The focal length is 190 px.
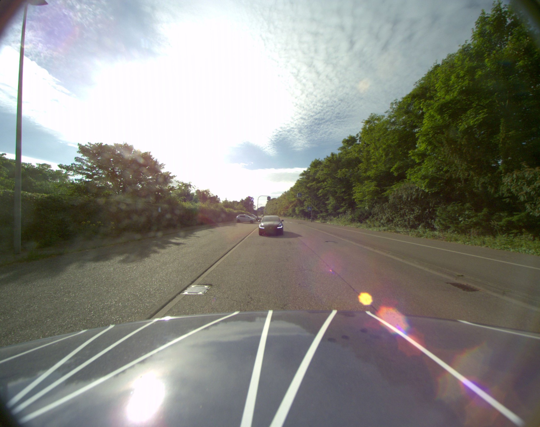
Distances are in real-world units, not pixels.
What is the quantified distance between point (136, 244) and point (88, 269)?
4.52 m

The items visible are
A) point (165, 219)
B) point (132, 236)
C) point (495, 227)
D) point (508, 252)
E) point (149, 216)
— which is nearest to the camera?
point (508, 252)

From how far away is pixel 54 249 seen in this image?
24.9ft

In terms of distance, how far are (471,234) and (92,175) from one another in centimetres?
3045

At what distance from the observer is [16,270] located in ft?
17.3

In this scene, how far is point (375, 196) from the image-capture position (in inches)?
764

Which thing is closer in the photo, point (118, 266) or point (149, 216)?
point (118, 266)

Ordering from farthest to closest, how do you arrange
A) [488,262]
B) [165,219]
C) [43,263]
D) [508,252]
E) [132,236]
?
[165,219]
[132,236]
[508,252]
[488,262]
[43,263]

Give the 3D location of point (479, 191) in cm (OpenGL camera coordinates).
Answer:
(1000, 117, -909)

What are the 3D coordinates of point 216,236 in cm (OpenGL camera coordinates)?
(-402, -154, -1391)

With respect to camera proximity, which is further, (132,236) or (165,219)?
(165,219)

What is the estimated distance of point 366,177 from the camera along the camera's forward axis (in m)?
23.6

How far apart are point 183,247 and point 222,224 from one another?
18.1 meters

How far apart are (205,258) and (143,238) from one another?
6.43 m

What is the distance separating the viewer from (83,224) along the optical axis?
8.85 metres

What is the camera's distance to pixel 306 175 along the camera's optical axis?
131ft

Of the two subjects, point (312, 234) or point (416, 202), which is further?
point (312, 234)

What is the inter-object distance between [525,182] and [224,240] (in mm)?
13764

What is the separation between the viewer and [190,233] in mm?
15241

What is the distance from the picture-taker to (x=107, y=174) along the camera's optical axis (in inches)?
769

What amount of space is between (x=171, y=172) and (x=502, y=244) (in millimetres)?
28515

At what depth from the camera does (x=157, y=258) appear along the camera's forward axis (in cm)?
726

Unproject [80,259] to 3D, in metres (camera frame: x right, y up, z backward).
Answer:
(-6.67, -1.53, -6.66)
